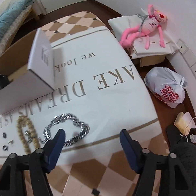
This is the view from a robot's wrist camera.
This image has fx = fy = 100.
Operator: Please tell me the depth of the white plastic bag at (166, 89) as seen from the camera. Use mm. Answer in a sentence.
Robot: From the viewpoint of this photo, the white plastic bag at (166, 89) is 445 millimeters away.
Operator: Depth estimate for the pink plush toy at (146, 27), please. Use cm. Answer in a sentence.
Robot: Measured from the camera, the pink plush toy at (146, 27) is 47.6 centimeters away.
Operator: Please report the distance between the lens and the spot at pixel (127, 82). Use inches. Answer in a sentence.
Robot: In camera coordinates, the spot at pixel (127, 82) has a depth of 6.2 inches.
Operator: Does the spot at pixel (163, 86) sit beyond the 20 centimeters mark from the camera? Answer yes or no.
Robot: Yes
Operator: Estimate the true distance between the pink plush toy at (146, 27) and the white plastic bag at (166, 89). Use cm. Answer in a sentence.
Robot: The pink plush toy at (146, 27) and the white plastic bag at (166, 89) are 41.6 centimeters apart.
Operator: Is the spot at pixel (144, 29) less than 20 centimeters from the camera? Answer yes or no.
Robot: No
